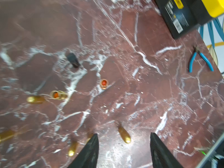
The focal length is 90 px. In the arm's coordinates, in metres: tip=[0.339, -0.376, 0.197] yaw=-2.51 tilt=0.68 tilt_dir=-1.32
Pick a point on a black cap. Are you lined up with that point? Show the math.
Black cap: at (73, 59)
Where the gripper would land if it went straight down: (105, 112)
Offset right in the picture ~ -0.085 m
Offset up in the picture ~ 0.124 m
Picture right, in the arm's axes = (cos(yaw), sin(yaw)) = (cos(-2.51), sin(-2.51)) = (-0.807, -0.590)
Picture up, in the arm's axes = (-sin(yaw), cos(yaw)) = (0.590, -0.807)
Move = offset right * picture right + offset up * picture up = -0.085 * (-0.807, -0.590) + 0.124 * (0.590, -0.807) = (0.142, -0.050) m
New position = tip + move = (0.339, -0.376) + (0.142, -0.050) = (0.481, -0.426) m
Distance to move = sqrt(0.142**2 + (-0.050)**2) = 0.151 m
Lined up (within 0.02 m)? 0.151 >= 0.02, so no
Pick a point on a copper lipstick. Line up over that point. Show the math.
Copper lipstick: at (104, 84)
Where the gripper would land if it went straight down: (105, 112)
Offset right in the picture ~ -0.011 m
Offset up in the picture ~ 0.069 m
Picture right, in the arm's axes = (cos(yaw), sin(yaw)) = (cos(-2.51), sin(-2.51)) = (-0.807, -0.590)
Picture up, in the arm's axes = (-sin(yaw), cos(yaw)) = (0.590, -0.807)
Move = offset right * picture right + offset up * picture up = -0.011 * (-0.807, -0.590) + 0.069 * (0.590, -0.807) = (0.050, -0.049) m
New position = tip + move = (0.339, -0.376) + (0.050, -0.049) = (0.389, -0.425) m
Distance to move = sqrt(0.050**2 + (-0.049)**2) = 0.070 m
Lined up before the move (within 0.02 m)? 0.070 >= 0.02, so no
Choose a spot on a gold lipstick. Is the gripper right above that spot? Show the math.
Gold lipstick: at (56, 94)
Where the gripper would land if it went straight down: (105, 112)
Offset right in the picture ~ -0.109 m
Offset up in the picture ~ 0.045 m
Picture right, in the arm's axes = (cos(yaw), sin(yaw)) = (cos(-2.51), sin(-2.51)) = (-0.807, -0.590)
Picture up, in the arm's axes = (-sin(yaw), cos(yaw)) = (0.590, -0.807)
Move = offset right * picture right + offset up * picture up = -0.109 * (-0.807, -0.590) + 0.045 * (0.590, -0.807) = (0.115, 0.028) m
New position = tip + move = (0.339, -0.376) + (0.115, 0.028) = (0.454, -0.348) m
Distance to move = sqrt(0.115**2 + 0.028**2) = 0.118 m
Lined up (within 0.02 m)? 0.118 >= 0.02, so no
